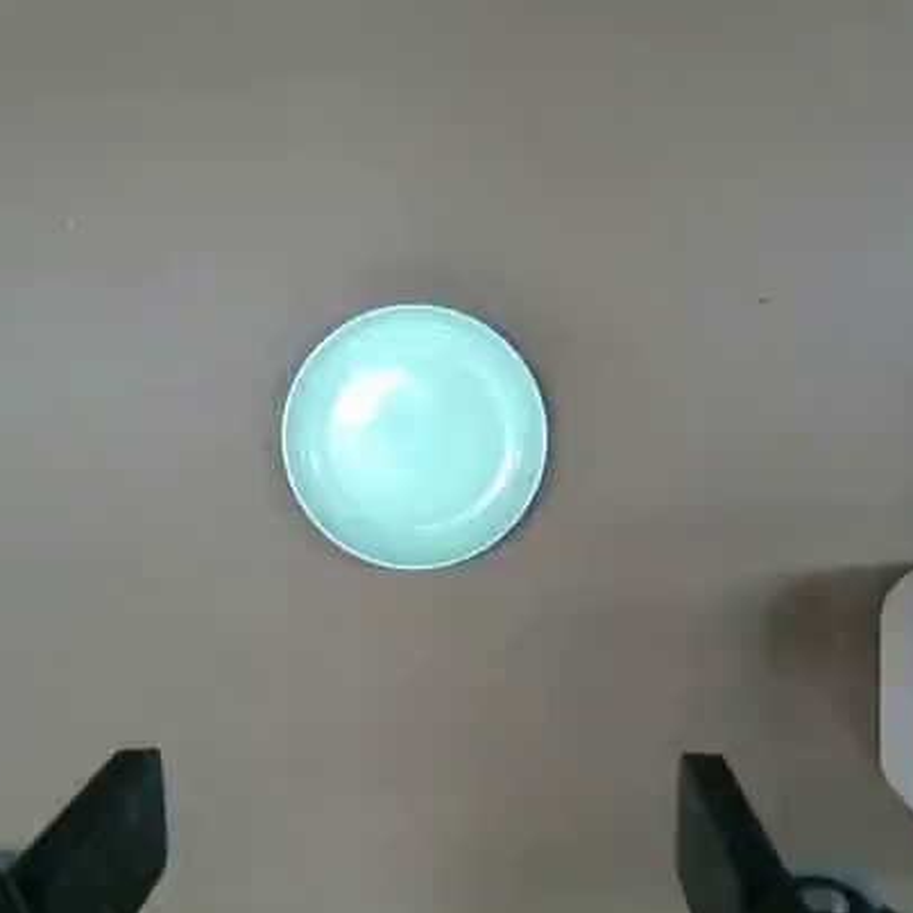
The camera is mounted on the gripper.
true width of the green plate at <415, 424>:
20.1cm.
